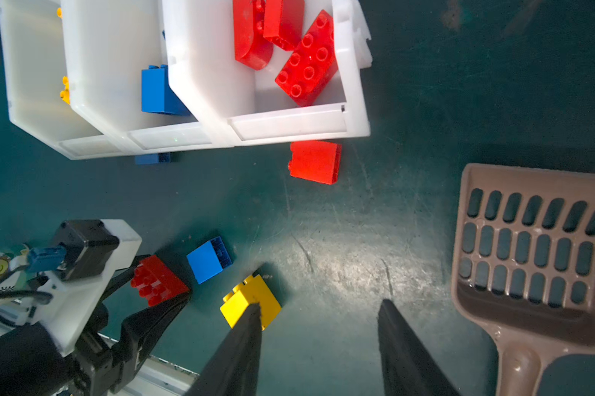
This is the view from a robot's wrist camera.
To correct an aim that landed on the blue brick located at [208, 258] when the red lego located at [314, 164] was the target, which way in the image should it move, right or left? Right.
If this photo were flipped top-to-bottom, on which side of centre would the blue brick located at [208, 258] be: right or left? Left.
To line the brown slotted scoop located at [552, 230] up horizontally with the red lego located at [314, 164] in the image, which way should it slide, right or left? Left.
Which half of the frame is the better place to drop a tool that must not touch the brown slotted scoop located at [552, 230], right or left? Left.
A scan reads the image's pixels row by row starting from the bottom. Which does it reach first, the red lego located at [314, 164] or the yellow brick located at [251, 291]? The yellow brick.
